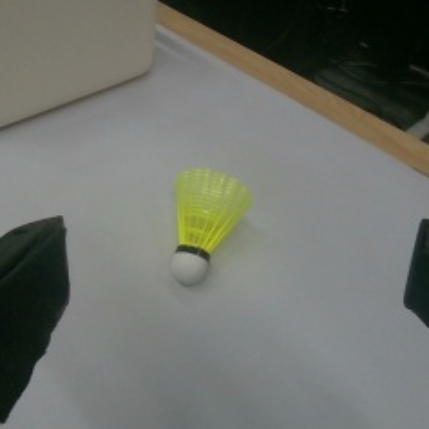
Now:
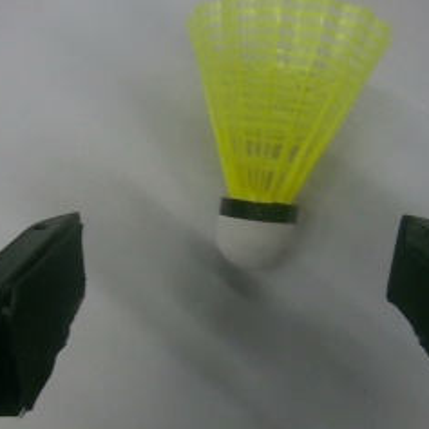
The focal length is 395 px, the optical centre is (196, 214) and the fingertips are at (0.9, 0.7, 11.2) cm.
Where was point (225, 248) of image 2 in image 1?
[175, 268]
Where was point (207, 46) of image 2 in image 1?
[180, 184]
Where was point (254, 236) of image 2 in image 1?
[189, 261]
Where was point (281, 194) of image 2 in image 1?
[204, 246]
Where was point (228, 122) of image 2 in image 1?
[185, 213]
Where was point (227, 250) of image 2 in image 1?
[175, 269]
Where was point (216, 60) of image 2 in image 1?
[182, 187]
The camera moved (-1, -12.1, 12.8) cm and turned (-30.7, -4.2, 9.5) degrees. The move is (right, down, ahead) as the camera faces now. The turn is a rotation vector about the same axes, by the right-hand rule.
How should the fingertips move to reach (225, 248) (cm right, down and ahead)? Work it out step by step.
Match in image 1: (175, 268)
Lens distortion: small
With the camera's turn undone = (175, 268) rotated by (30.7, 4.2, -9.5) degrees = (195, 49)
Disparity in y = 49 - 248 = -199 px
Pixels from centre = 49 - 214 = -165 px
Depth = (focal length * move down - pixels from centre * move ahead) / disparity = (395 * (-12.1) - (-165) * 12.8) / (-199) = (-4779.5 - (-2112)) / (-199) = -2667.5 / (-199) = 13.4 cm
Right of the camera = (x - centre x) * depth / focal length = (225 - 196) * 13.4 / 395 = 1.0 cm
Down from the camera = (y - centre y) * depth / focal length = (248 - 214) * 13.4 / 395 = 1.2 cm
From the fingertips = (right, down, depth) - fingertips = (1.0, 1.2, 13.4) - (0.9, 0.7, 11.2) = (0.1, 0.5, 2.2) cm
Between the fingers? no
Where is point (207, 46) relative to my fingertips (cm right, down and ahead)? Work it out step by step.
Match in image 1: (180, 184)
Lens distortion: small
With the camera's turn undone = (180, 184) rotated by (30.7, 4.2, -9.5) degrees = (183, -60)
Disparity in y = -60 - 46 = -106 px
Pixels from centre = -60 - 214 = -274 px
Depth = (focal length * move down - pixels from centre * move ahead) / disparity = (395 * (-12.1) - (-274) * 12.8) / (-106) = (-4779.5 - (-3507.2)) / (-106) = -1272.3 / (-106) = 12.0 cm
Right of the camera = (x - centre x) * depth / focal length = (207 - 196) * 12.0 / 395 = 0.3 cm
Down from the camera = (y - centre y) * depth / focal length = (46 - 214) * 12.0 / 395 = -5.1 cm
From the fingertips = (right, down, depth) - fingertips = (0.3, -5.1, 12.0) - (0.9, 0.7, 11.2) = (-0.6, -5.8, 0.8) cm
Between the fingers? no
